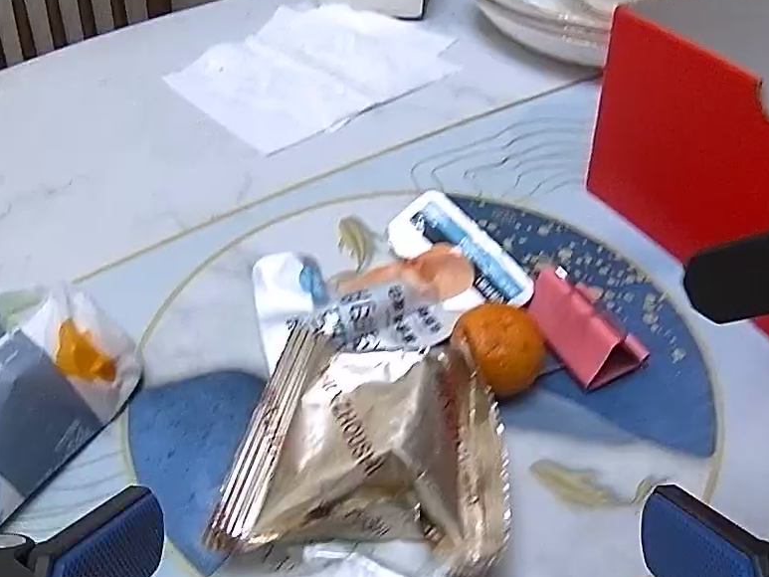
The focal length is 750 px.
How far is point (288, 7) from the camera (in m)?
0.555
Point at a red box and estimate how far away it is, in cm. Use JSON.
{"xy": [729, 81], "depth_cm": 28.5}
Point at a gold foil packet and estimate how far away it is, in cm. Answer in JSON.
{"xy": [359, 444], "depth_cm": 23.3}
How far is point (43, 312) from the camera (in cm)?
25.8
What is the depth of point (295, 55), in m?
0.506
